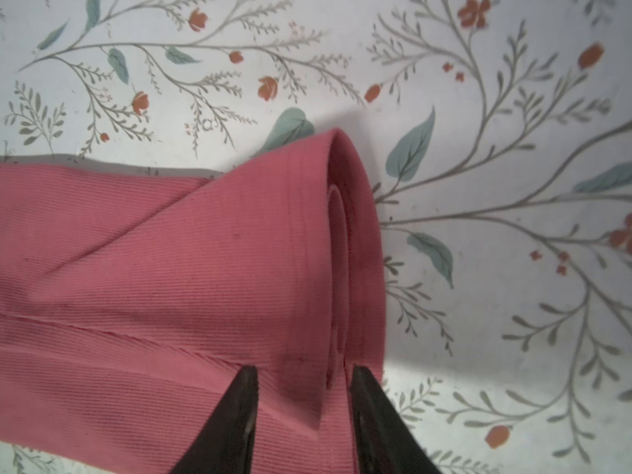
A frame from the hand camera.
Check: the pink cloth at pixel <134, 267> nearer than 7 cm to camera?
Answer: no
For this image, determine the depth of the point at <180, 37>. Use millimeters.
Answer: 140 mm
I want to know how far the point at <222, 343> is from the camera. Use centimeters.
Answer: 12.0 cm
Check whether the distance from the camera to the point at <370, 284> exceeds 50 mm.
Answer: yes
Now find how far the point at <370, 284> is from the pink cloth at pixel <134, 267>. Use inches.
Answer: 4.6 in
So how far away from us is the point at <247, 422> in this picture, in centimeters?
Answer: 8.0 cm
